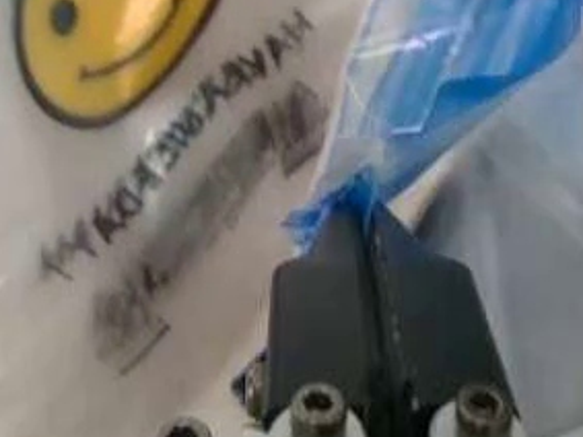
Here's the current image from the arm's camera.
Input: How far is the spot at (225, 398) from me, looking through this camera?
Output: It's about 0.464 metres away.
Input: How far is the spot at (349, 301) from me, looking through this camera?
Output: It's about 0.108 metres away.
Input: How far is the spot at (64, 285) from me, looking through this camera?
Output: It's about 0.373 metres away.
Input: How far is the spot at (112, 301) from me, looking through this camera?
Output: It's about 0.389 metres away.
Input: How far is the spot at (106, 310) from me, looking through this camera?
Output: It's about 0.388 metres away.
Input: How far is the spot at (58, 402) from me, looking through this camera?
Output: It's about 0.388 metres away.
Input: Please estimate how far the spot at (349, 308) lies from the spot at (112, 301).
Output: My estimate is 0.305 metres.
